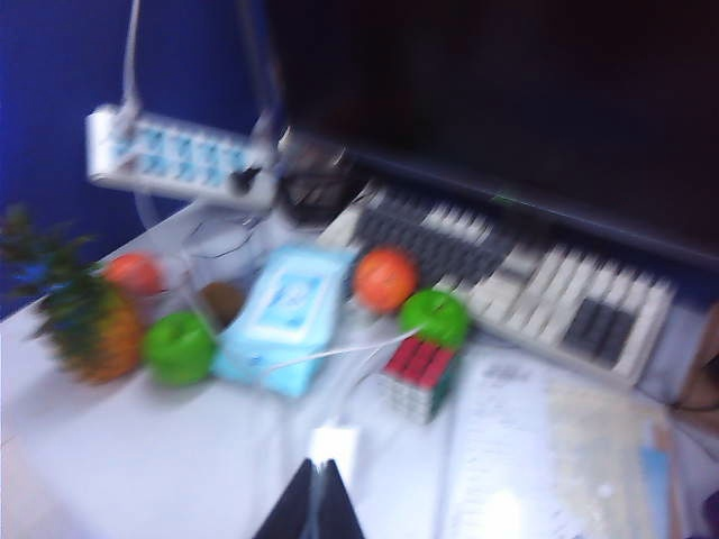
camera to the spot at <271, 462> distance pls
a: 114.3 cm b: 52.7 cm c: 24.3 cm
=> b
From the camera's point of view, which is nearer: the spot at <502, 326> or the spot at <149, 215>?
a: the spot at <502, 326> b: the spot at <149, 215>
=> a
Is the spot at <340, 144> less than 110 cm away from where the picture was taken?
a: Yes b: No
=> a
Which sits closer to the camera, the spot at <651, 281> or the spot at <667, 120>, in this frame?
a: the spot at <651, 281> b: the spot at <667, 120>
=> b
